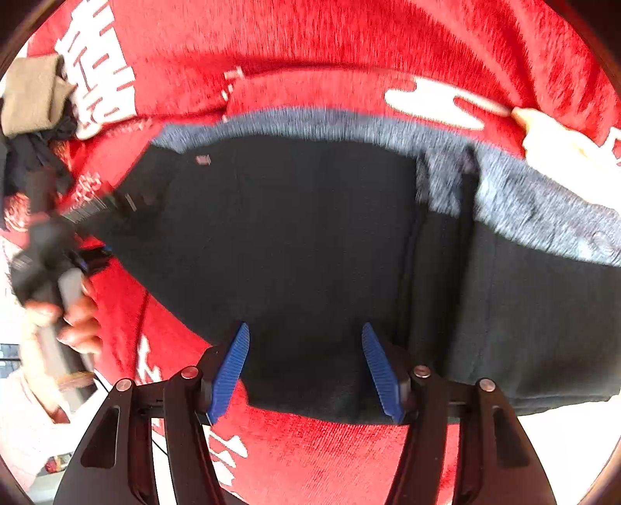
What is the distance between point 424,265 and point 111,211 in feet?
0.795

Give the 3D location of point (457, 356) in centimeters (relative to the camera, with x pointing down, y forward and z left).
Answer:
(4.3, 9.0, -7.3)

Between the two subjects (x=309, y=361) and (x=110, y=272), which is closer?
(x=309, y=361)

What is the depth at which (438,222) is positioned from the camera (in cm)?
12.5

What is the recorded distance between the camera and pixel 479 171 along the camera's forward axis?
107mm

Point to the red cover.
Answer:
(349, 47)

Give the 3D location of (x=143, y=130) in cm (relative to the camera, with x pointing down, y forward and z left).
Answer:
(-24.3, 30.8, 29.4)

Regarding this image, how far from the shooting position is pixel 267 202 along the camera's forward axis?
0.592 ft

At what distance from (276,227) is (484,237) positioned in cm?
13.9

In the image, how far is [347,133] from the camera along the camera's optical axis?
0.162m

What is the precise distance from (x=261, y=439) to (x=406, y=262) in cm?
17.8

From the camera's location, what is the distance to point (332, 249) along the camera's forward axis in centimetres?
15.6

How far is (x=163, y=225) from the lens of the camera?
0.212 m

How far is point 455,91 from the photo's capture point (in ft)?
0.522

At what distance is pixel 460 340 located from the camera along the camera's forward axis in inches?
3.58

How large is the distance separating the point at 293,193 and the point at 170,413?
16.0 centimetres

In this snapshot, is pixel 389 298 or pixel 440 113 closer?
pixel 389 298

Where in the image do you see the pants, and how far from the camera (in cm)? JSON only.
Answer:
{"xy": [310, 233], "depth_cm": 16.4}

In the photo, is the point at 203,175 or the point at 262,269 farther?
the point at 203,175
